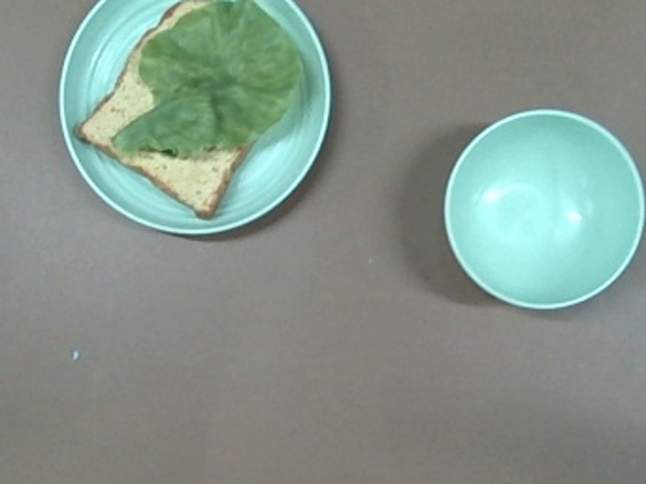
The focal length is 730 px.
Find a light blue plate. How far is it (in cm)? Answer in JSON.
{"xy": [132, 6], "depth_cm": 54.3}
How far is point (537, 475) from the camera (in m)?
0.551
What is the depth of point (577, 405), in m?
0.548
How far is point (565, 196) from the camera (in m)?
0.529
